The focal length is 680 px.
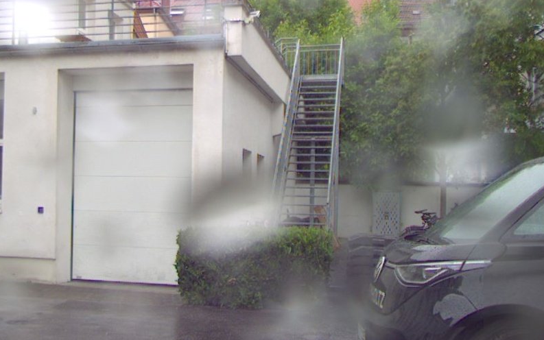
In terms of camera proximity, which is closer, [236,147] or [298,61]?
[236,147]

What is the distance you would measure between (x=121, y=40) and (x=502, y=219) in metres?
8.06

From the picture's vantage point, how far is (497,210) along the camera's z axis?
4.61 metres

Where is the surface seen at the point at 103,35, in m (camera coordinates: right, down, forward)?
(-2.93, -2.24, 11.46)

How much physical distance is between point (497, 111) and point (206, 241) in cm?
964

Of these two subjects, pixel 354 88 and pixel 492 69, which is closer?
pixel 492 69

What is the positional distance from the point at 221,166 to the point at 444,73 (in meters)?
7.78

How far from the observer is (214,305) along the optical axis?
883 centimetres

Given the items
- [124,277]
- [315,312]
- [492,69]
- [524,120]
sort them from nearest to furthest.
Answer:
[315,312]
[124,277]
[492,69]
[524,120]

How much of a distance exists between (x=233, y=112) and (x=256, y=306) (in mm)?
4543

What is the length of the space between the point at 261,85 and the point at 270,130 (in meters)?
2.05

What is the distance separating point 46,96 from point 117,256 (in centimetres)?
301

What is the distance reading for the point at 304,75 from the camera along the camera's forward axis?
19.0m

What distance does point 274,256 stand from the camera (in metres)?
8.81

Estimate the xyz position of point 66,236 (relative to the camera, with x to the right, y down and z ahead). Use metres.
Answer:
(-3.77, 1.16, 11.96)

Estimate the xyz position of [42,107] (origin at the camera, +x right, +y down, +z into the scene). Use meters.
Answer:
(-4.03, -1.05, 11.41)

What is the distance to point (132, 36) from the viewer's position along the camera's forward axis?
11.4 metres

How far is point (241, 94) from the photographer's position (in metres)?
13.1

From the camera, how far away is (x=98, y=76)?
11.9 meters

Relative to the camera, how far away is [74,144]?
12.0 metres

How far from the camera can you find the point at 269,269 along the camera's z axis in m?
8.82

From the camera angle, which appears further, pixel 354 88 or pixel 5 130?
pixel 354 88

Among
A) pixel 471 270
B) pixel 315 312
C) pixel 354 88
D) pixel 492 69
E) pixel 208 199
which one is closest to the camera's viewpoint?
pixel 471 270
